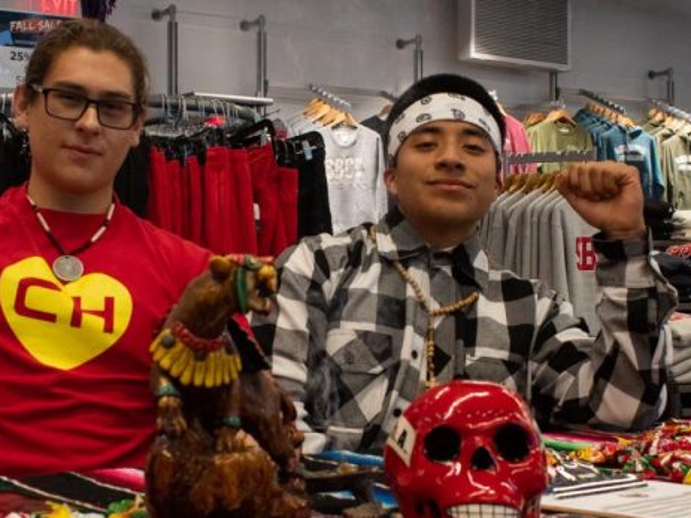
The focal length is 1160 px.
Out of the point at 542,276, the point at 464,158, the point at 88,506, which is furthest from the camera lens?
the point at 542,276

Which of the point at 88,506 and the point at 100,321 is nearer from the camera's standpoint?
the point at 88,506

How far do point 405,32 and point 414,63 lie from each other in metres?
0.25

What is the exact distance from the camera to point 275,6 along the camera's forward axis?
304 inches

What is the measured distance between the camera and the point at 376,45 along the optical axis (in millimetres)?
8122

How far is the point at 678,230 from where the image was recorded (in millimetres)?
4541

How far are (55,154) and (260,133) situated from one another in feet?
10.3

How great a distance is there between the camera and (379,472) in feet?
4.02

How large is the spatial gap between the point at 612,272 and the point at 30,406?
0.85 m

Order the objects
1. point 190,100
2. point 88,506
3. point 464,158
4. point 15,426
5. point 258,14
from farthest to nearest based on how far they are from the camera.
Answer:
1. point 258,14
2. point 190,100
3. point 464,158
4. point 15,426
5. point 88,506

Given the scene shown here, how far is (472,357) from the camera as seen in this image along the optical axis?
1.89 metres

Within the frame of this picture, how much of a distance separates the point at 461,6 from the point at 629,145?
85.1 inches

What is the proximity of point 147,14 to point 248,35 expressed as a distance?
715 millimetres

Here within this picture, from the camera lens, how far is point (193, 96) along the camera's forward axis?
5.65 metres

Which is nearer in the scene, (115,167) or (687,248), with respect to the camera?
(115,167)

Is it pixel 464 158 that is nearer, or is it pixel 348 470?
pixel 348 470

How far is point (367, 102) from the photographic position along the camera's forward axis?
8080 mm

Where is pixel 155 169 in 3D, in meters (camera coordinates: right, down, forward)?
(-0.70, -0.33, 4.27)

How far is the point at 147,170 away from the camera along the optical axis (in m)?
4.17

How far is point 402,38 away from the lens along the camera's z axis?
8.25 metres

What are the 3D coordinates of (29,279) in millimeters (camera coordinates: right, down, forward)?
(-451, 29, 1639)

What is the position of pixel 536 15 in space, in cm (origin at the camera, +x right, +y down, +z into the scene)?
(138, -176, 865)

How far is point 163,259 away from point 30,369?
0.30 meters
